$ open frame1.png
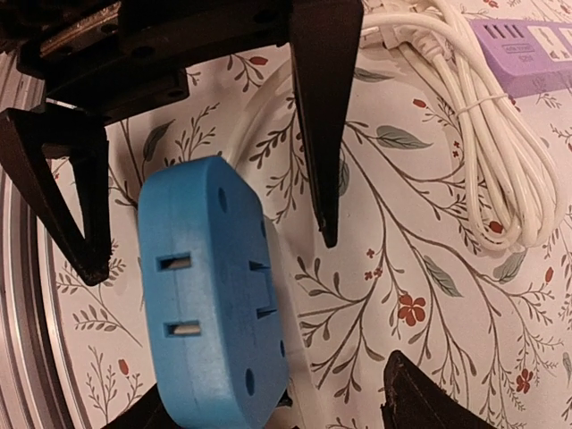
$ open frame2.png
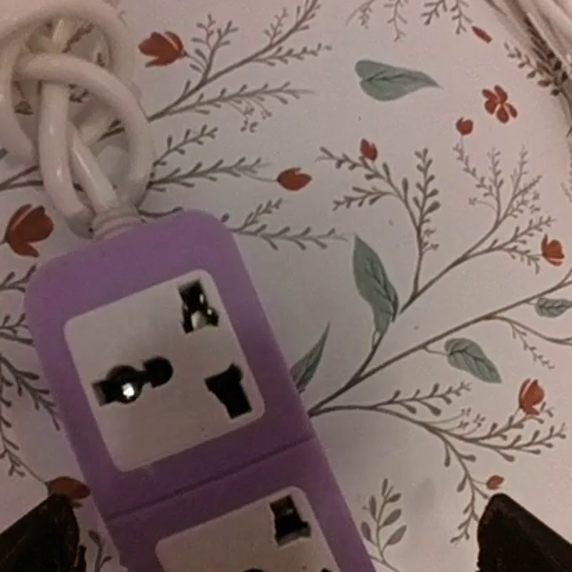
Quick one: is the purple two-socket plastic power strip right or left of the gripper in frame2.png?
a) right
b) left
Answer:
b
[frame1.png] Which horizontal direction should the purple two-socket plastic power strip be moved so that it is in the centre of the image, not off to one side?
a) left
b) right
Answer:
a
